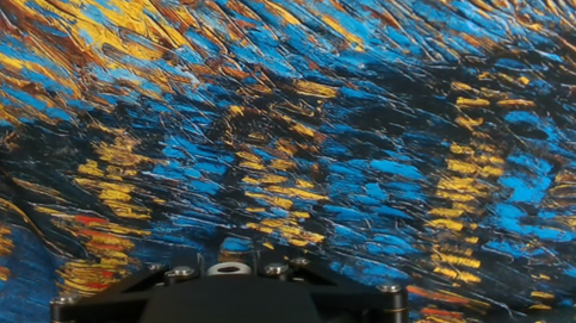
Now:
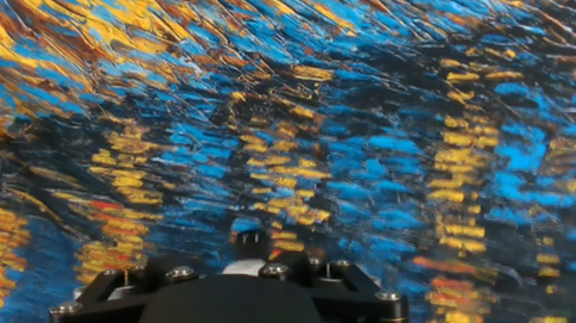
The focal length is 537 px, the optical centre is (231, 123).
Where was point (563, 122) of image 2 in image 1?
[571, 155]
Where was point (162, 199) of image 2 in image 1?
[151, 214]
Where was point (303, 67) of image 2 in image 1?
[306, 82]
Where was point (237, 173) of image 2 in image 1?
[231, 190]
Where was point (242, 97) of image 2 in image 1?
[241, 111]
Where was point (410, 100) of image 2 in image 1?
[416, 123]
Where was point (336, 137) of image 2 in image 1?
[337, 158]
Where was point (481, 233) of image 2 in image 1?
[476, 263]
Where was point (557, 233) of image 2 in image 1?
[554, 267]
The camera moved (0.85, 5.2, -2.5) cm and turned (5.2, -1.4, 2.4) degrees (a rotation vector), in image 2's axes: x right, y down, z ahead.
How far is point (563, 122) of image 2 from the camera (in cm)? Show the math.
In image 1: (571, 155)
Lens distortion: small
Without the rotation = (571, 155) rotated by (-5.2, 1.4, -2.4) degrees = (595, 190)
Disparity in y = 190 − 122 = 68 px
Pixels from centre = 190 − 123 = 67 px
Depth = (focal length × move down − pixels from centre × move ahead) ÷ disparity = (537 × 5.2 − 67 × (-2.5)) ÷ 68 = (2792.4 − (-167.5)) ÷ 68 = 2959.9 ÷ 68 = 43.5 cm
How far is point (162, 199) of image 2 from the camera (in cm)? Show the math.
In image 1: (151, 214)
Lens distortion: small
Without the rotation = (151, 214) rotated by (-5.2, 1.4, -2.4) degrees = (168, 268)
Disparity in y = 268 − 199 = 69 px
Pixels from centre = 268 − 123 = 145 px
Depth = (focal length × move down − pixels from centre × move ahead) ÷ disparity = (537 × 5.2 − 145 × (-2.5)) ÷ 69 = (2792.4 − (-362.5)) ÷ 69 = 3154.9 ÷ 69 = 45.7 cm
